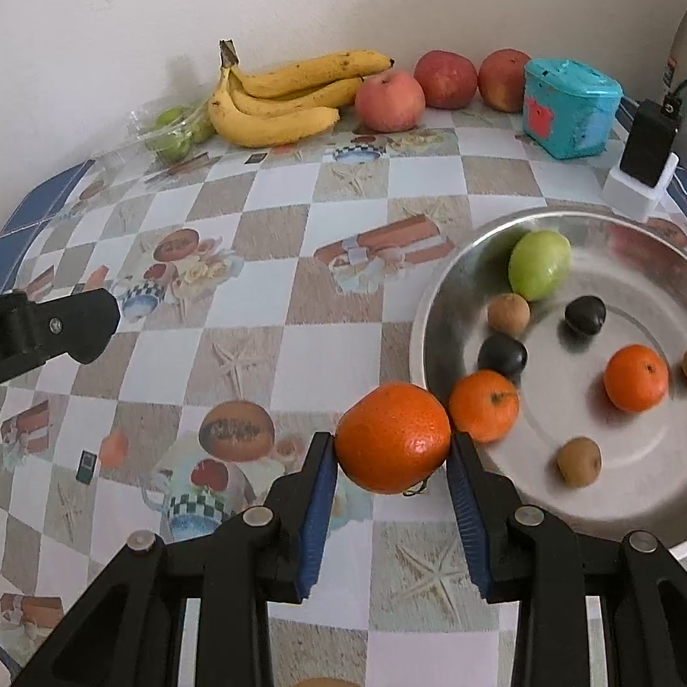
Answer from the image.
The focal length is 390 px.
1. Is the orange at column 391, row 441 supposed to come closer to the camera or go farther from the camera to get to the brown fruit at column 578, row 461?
farther
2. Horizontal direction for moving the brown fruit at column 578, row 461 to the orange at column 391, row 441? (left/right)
left
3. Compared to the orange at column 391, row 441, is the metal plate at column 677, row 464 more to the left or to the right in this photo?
right
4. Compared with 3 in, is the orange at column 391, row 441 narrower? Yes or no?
yes
